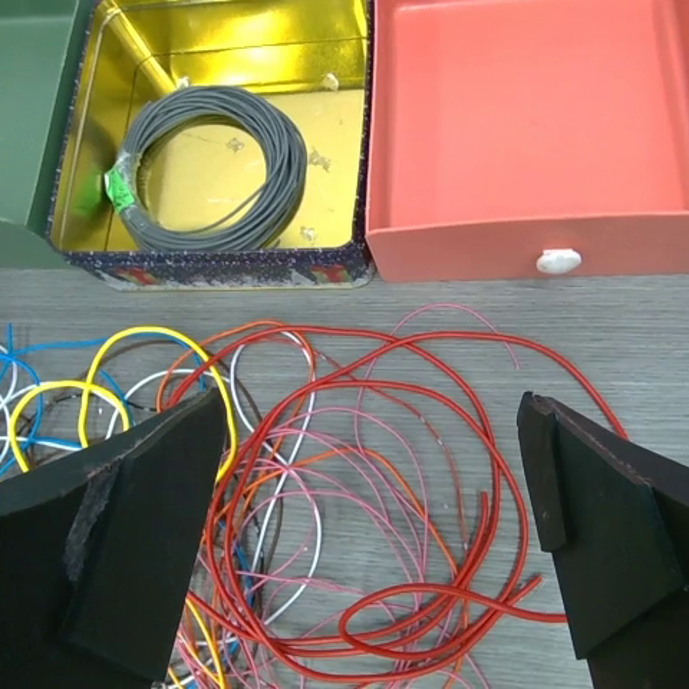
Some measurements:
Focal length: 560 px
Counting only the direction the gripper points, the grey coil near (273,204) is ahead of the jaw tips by seven inches.
